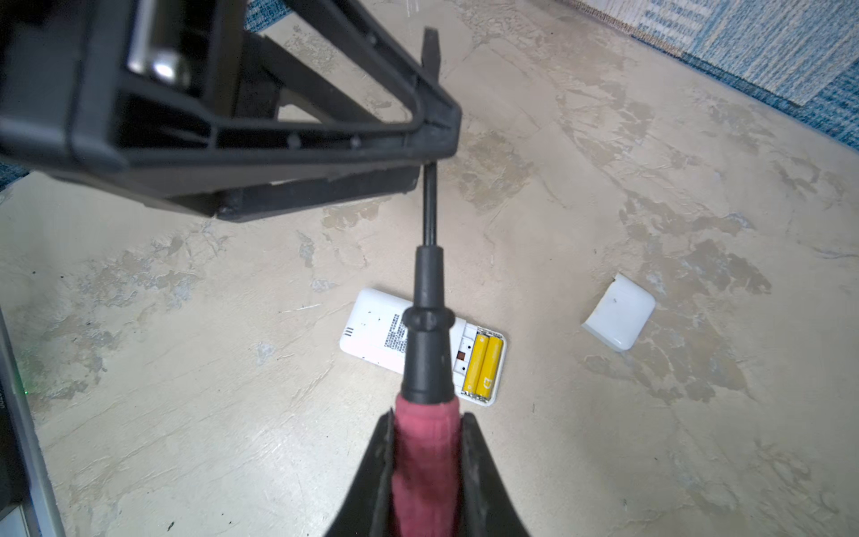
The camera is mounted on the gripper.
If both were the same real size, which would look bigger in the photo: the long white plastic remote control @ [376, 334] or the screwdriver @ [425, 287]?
the screwdriver
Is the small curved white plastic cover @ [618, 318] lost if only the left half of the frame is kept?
yes
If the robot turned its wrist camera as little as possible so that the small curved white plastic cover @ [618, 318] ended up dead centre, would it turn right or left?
right
